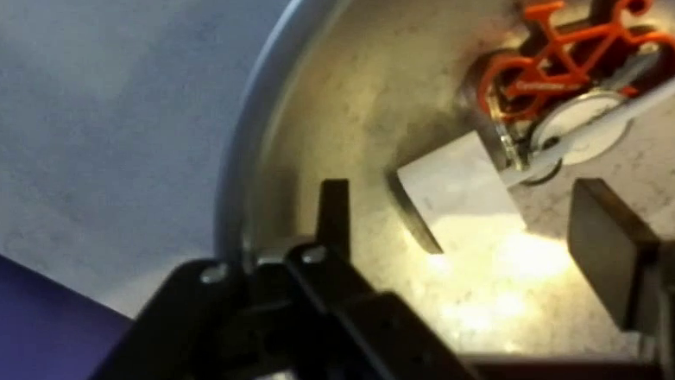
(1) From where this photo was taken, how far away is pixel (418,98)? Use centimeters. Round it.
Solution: Depth: 17 centimeters.
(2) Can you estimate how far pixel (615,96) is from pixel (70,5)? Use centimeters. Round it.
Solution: Around 16 centimeters, point to point.
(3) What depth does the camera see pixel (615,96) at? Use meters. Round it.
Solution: That's 0.18 meters.
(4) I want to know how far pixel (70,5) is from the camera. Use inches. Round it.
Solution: Around 8 inches.
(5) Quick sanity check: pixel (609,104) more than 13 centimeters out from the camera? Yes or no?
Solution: yes
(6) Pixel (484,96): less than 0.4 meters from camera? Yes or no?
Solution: yes
